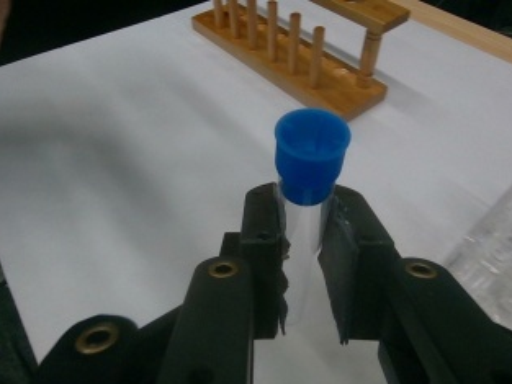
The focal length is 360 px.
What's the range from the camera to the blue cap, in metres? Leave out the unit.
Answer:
0.064
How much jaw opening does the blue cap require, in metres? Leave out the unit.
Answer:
0.012
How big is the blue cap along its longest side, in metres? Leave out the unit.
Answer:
0.019
